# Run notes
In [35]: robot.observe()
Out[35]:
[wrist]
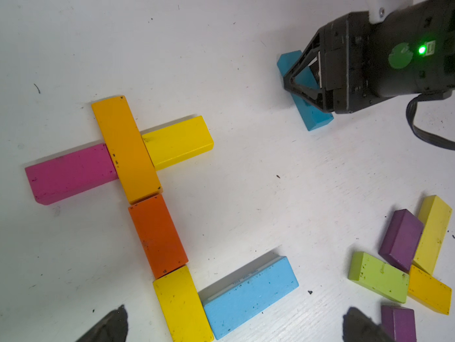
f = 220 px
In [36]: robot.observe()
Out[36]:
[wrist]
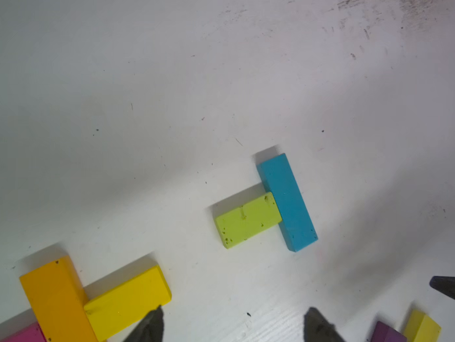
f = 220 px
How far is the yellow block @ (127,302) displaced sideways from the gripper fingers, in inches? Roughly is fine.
left 3
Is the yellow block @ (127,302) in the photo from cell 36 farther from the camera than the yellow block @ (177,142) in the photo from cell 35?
No.
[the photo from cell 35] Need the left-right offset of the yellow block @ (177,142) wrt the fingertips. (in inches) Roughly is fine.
left 2
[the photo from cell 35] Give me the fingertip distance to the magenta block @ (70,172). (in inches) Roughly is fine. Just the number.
7
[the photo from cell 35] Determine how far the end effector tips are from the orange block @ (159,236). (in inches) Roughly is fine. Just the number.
4
